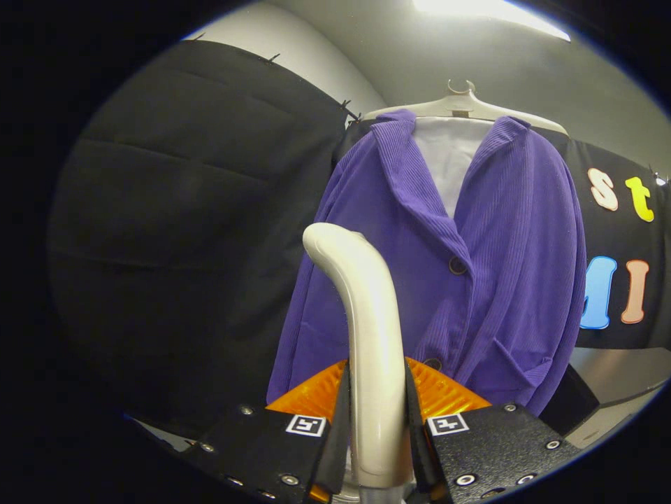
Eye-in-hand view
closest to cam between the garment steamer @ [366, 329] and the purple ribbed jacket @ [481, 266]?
The garment steamer is closer.

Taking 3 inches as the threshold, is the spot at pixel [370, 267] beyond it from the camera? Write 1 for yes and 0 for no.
1

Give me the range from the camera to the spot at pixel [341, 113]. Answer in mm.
Around 1066 millimeters.

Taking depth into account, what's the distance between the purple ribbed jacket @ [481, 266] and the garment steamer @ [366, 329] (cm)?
Around 14.5 centimeters, point to point.

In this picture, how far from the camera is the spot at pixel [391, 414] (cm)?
Close to 8.4 centimeters.

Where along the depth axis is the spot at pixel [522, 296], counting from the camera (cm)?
16.4 centimeters.

